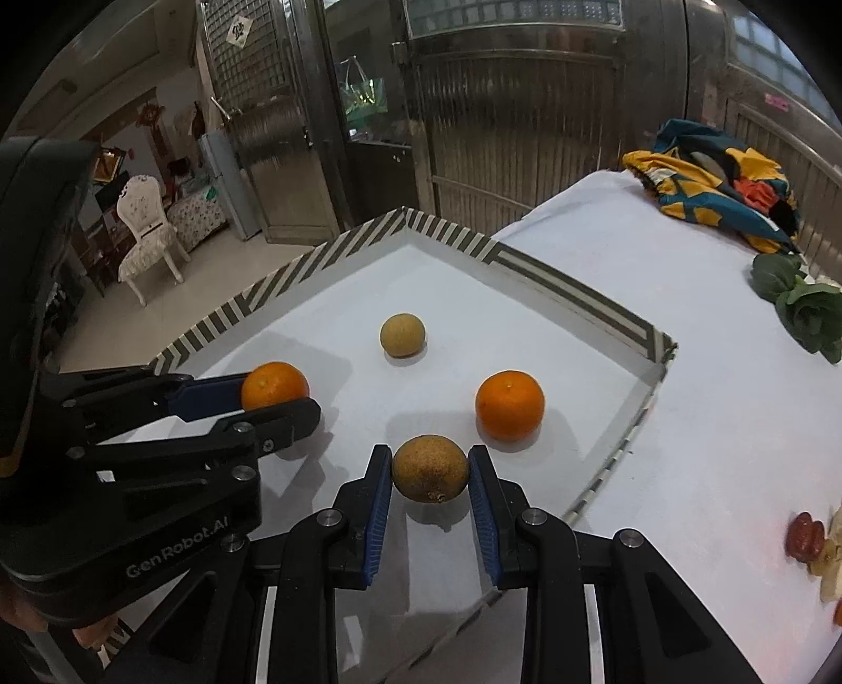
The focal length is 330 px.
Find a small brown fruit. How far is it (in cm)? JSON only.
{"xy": [431, 469], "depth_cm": 10.8}
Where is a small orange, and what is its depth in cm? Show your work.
Position in the image: (510, 400)
Edge pixels: (495, 374), (526, 435)
Size in the image = √((526 - 495)² + (435 - 374)²) = 68 px
Actual size ≈ 3.0 cm
Depth = focal length · actual size / size in the image = 330 · 3.0 / 68 = 14.6 cm
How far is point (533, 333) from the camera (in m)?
0.188
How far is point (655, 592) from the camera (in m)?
0.047
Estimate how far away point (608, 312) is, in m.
0.155
